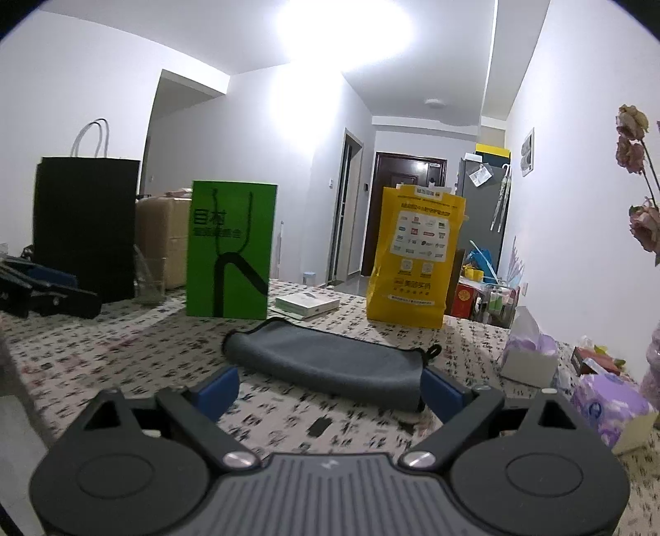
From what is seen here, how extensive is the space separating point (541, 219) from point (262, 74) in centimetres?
331.1

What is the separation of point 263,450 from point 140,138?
10.407 ft

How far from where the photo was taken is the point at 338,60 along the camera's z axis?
2.634 meters

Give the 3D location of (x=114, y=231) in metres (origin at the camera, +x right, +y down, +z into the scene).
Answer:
(-0.478, -0.143, 0.539)

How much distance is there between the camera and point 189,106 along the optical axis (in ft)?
10.635

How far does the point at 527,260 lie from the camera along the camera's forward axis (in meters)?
1.779

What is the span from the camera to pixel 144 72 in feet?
6.391

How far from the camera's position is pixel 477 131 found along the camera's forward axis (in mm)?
3873

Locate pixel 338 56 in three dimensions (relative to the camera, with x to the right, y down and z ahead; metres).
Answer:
(0.064, -2.577, 2.547)

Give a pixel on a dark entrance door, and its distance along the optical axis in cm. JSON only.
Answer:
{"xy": [389, 170], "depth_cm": 465.6}

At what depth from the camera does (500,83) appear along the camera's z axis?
2.103m

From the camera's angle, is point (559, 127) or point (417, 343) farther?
point (559, 127)

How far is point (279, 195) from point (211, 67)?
1.901m

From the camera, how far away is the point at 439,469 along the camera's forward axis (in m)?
0.055

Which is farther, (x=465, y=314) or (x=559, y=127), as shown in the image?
(x=465, y=314)

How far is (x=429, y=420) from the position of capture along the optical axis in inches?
13.38

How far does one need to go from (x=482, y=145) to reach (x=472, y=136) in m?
1.544

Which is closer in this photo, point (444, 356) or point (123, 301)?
point (444, 356)
